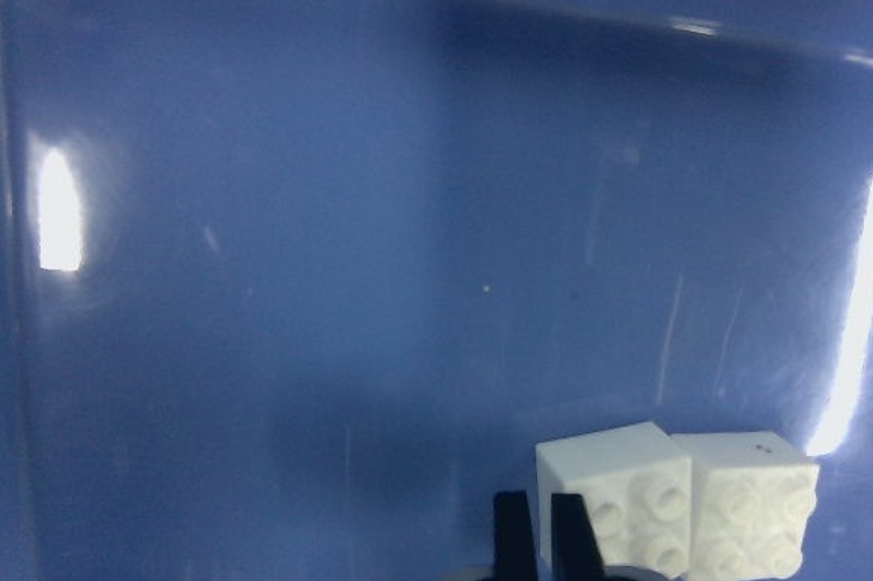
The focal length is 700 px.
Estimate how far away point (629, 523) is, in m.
0.16
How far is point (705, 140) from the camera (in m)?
0.16
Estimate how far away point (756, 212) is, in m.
0.17
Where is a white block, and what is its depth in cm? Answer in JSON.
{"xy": [754, 483], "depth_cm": 16.7}
